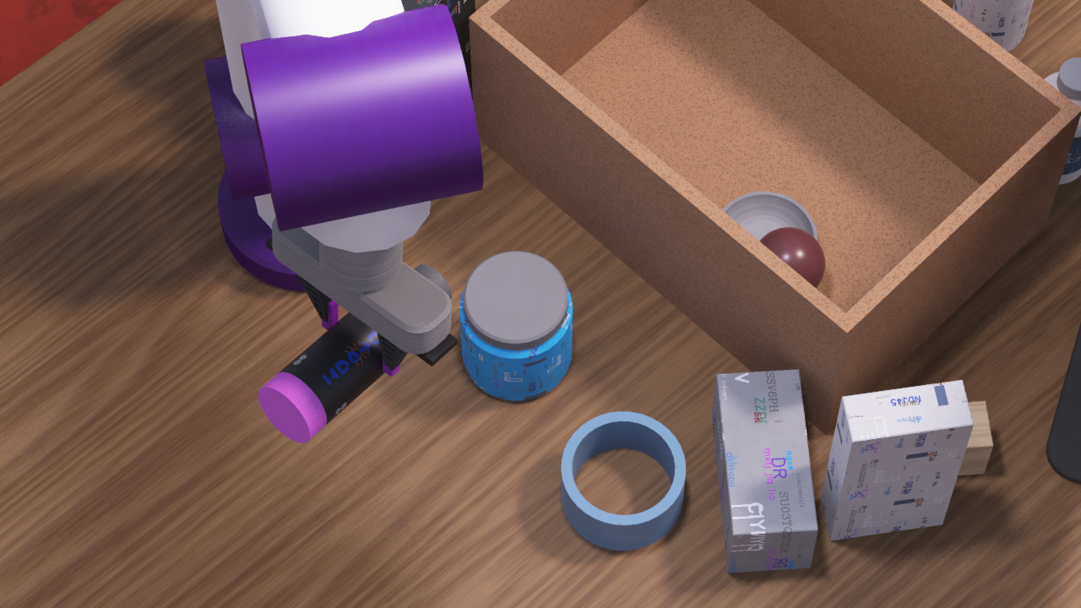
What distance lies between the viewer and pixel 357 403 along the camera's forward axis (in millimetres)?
2109

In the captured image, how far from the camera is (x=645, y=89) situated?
2237mm

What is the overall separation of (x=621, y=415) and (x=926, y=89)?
1.195 ft

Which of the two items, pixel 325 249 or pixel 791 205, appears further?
pixel 791 205

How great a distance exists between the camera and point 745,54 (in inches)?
88.65

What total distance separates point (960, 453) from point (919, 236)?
0.277 metres

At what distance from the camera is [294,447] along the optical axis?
2.092 metres

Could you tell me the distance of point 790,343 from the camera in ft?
6.659

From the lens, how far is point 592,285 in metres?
2.156

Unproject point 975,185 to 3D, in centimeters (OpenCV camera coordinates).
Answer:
(34.6, -9.4, 219.3)

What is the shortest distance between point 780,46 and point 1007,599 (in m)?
0.505

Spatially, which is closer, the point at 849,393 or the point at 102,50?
the point at 849,393

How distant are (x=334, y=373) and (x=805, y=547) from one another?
0.480 meters

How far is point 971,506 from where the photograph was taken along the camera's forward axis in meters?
2.066

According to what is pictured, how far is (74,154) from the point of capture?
7.263ft

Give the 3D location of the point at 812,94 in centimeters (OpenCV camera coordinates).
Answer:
(22.0, -17.0, 223.4)

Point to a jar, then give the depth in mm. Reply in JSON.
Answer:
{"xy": [516, 326], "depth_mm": 2030}

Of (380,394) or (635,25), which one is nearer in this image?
(380,394)
